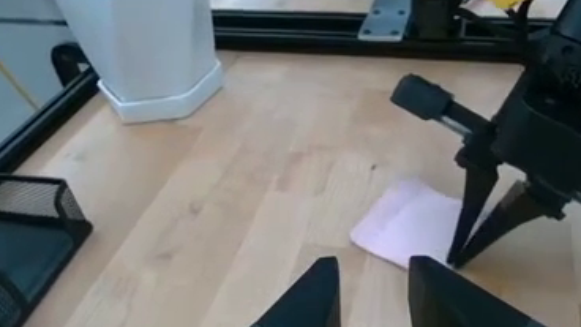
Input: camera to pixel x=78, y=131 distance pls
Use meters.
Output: 0.539 meters.
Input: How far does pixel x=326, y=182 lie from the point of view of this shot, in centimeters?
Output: 42.8 centimeters.
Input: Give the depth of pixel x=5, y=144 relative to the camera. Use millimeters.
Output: 504 millimeters.
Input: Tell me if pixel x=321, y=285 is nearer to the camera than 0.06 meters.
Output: No.
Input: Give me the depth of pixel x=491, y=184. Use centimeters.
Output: 32.4 centimeters.
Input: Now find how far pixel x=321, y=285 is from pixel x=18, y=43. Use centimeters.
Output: 325.1 centimeters.
